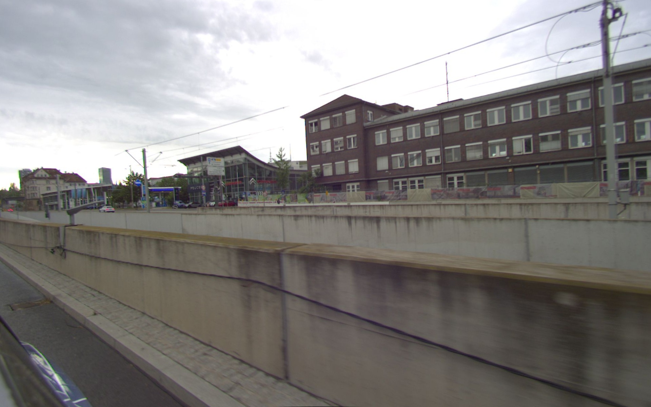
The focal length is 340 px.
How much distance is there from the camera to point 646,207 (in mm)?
15241

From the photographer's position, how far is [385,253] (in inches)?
499

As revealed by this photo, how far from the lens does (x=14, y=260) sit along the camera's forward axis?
30.5 feet

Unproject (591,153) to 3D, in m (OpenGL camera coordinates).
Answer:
(28.24, 4.92, -35.23)

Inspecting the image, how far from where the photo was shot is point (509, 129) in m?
40.1

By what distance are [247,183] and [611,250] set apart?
67.4m

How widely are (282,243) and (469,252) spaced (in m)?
8.72

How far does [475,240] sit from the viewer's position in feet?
34.6

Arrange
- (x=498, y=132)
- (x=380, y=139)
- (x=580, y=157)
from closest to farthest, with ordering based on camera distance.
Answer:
(x=580, y=157) < (x=498, y=132) < (x=380, y=139)

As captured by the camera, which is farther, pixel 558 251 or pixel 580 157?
pixel 580 157

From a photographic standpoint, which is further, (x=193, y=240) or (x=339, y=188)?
(x=339, y=188)

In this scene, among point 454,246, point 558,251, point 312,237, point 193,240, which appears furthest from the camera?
point 193,240

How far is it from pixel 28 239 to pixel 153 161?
102ft

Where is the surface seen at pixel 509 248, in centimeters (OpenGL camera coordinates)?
(553, -130, -992)

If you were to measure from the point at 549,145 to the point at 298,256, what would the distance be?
116 ft

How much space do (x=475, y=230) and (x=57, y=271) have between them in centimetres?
1095

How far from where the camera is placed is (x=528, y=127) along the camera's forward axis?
38.8 meters

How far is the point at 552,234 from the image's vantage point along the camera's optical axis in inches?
363

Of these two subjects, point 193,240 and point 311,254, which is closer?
point 311,254

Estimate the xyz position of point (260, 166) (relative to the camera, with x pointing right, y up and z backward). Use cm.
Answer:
(-1323, 762, -7435)

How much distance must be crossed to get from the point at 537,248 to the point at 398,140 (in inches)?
1647

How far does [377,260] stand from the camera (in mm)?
12881

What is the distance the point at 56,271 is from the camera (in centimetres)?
730
